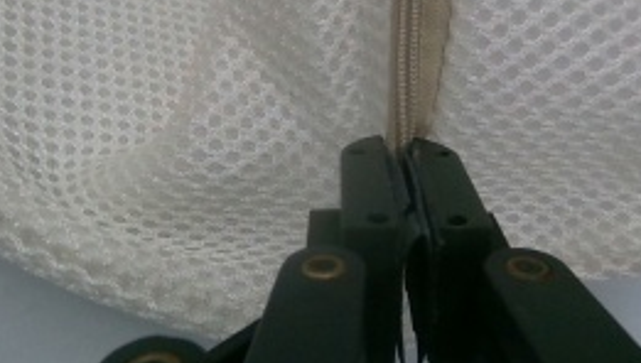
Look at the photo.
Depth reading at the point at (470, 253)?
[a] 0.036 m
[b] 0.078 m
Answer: [b]
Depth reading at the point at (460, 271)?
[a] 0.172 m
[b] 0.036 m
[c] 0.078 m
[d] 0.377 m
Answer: [c]
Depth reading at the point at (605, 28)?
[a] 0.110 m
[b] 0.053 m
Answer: [a]
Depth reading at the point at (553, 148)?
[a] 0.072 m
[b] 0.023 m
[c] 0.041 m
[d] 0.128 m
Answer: [d]
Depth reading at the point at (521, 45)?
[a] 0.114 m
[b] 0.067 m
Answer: [a]
